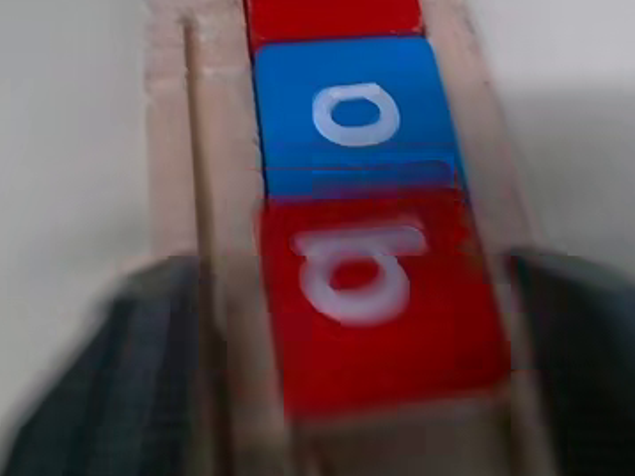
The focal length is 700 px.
Q: distance from camera to point x=476, y=237? Roughly is fine.
A: 11cm.
Q: How far is point x=391, y=71 beyond point x=98, y=363 as seen from the camera? Roughly is fine.
A: 4cm.
Q: Which object, point x=208, y=22 or point x=378, y=475, has more distance to the camera?
A: Point x=208, y=22.
